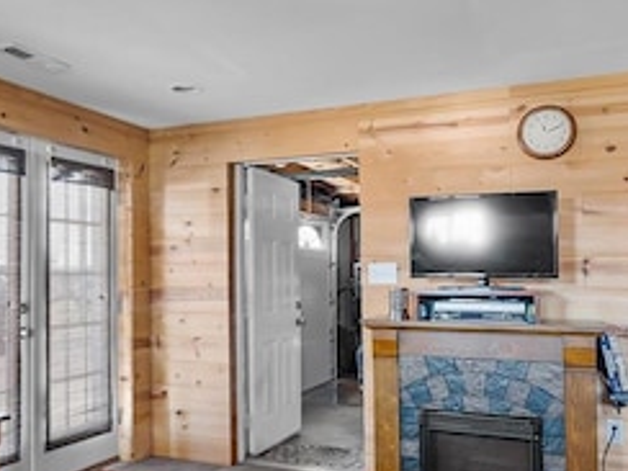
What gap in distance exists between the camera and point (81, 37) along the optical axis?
121 inches

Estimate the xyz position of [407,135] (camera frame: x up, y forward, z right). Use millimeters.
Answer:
(584, 4215, 561)

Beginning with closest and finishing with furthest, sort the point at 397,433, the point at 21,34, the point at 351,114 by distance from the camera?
the point at 21,34
the point at 397,433
the point at 351,114

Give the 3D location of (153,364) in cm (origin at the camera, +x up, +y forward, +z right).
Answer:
(-99, 479, -122)

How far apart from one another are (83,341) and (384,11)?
285cm

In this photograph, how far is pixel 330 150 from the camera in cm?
443

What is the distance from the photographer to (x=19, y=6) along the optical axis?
2732 mm

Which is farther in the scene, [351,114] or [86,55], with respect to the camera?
[351,114]

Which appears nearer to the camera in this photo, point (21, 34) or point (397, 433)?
point (21, 34)

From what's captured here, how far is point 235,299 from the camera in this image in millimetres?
4662

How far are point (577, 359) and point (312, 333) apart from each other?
4.52 m

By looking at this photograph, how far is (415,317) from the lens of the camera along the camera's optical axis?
3947 millimetres

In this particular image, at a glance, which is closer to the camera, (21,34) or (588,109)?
(21,34)

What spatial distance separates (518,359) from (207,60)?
224 centimetres

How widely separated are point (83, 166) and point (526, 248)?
2.85 meters

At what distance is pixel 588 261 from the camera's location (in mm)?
3744

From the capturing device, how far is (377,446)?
144 inches

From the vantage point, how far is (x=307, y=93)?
13.4 ft

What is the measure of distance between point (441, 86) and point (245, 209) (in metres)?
1.60

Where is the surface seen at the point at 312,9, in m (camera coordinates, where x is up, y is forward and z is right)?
(0.91, 2.86, -0.02)

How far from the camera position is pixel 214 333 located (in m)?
4.63

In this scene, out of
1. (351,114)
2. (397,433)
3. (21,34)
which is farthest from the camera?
(351,114)

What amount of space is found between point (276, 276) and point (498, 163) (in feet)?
6.37
